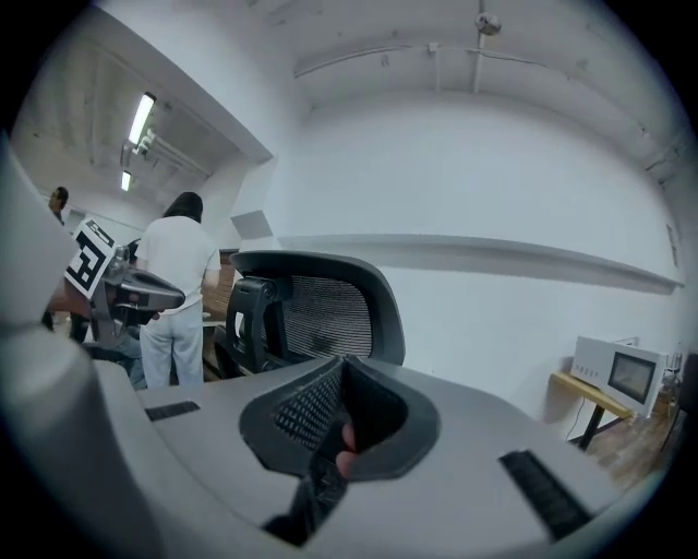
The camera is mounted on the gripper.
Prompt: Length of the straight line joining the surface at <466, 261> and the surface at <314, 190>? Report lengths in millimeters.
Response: 1149 millimeters

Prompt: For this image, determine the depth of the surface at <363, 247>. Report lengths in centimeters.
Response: 109.2 centimeters

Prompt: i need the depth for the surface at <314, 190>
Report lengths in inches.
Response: 44.8 inches

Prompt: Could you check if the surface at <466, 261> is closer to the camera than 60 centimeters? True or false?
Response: false

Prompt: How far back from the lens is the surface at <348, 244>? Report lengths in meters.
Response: 1.119 meters

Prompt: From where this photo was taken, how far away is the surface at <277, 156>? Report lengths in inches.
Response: 44.0 inches

